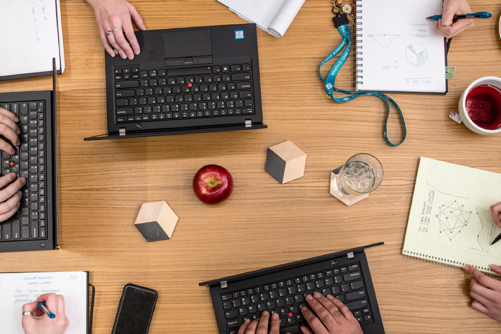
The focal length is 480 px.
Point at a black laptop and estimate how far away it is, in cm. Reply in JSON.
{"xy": [291, 299], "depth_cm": 96.2}
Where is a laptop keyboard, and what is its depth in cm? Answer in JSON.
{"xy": [295, 299], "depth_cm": 96.2}
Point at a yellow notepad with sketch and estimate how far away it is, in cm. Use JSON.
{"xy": [466, 217], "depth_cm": 98.2}
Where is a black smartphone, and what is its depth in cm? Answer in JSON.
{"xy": [131, 323], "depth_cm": 94.7}
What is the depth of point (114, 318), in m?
0.956
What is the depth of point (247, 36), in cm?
97.9
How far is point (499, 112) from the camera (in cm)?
97.7
